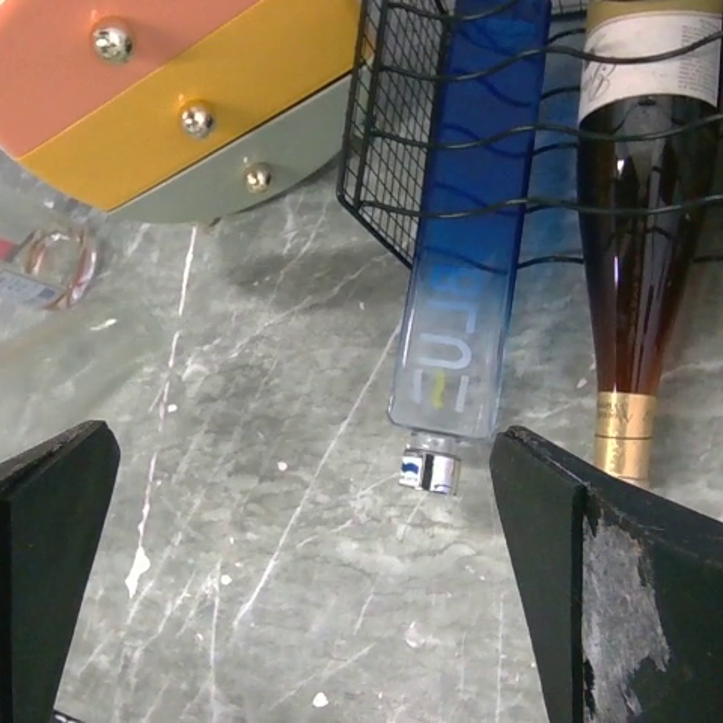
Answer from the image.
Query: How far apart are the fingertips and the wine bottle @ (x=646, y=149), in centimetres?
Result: 29.5
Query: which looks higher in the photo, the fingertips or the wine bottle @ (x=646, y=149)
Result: the wine bottle @ (x=646, y=149)
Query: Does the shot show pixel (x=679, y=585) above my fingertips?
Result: no
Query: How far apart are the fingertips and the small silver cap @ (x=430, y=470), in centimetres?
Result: 23.3
